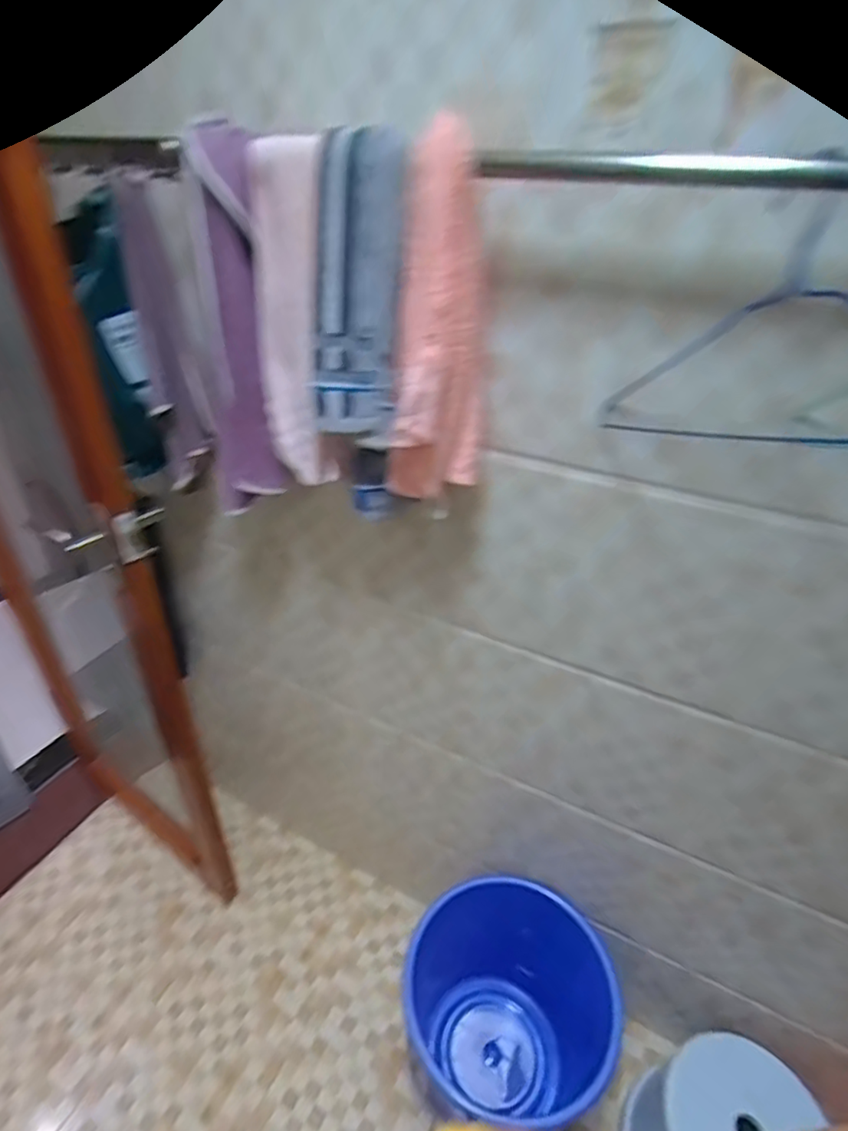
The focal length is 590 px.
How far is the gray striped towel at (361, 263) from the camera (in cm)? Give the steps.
Edges: (367, 126), (348, 436)
True size ≈ 31.8 cm
Size in the image = sqrt((367 - 348)^2 + (436 - 126)^2) = 311 px
Depth = focal length * true size / size in the image = 590 * 31.8 / 311 = 60.3 cm
